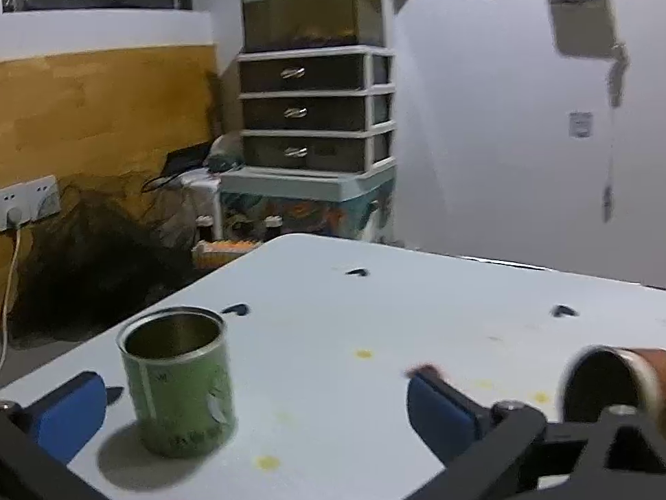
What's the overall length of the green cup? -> 10.6 centimetres.
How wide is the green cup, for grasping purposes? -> 6.8 centimetres.
